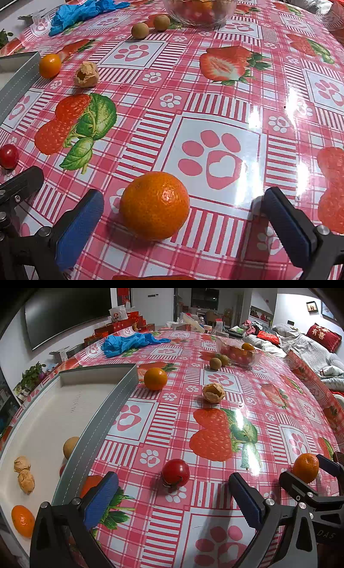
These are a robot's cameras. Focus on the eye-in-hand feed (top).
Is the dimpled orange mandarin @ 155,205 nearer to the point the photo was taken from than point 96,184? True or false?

True

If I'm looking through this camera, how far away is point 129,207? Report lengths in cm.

Its depth is about 8.7 cm.

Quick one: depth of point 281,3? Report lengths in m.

Around 0.364 m.

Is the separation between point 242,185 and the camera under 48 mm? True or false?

False

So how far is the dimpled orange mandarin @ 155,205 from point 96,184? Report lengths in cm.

Approximately 6.1 cm.

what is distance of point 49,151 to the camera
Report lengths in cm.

Roughly 14.4 cm from the viewpoint.

